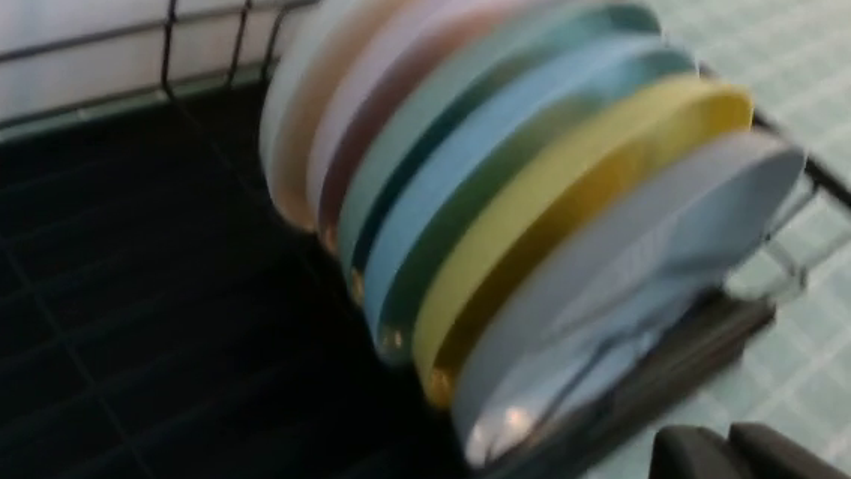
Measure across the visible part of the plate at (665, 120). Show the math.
Physical size: about 15.6 cm
Edges: (413, 353), (706, 80)
Size in pixels = sqrt((706 - 413)^2 + (353 - 80)^2) = 400 px
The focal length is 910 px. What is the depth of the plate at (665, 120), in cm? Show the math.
Distance = focal length * physical size / size in pixels = 910 * 15.6 / 400 = 35.5 cm
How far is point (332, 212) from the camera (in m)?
0.394
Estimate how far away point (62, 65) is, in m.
0.502
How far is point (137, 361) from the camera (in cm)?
41.9
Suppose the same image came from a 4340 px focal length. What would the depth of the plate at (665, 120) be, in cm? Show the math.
Distance = focal length * physical size / size in pixels = 4340 * 15.6 / 400 = 169.3 cm
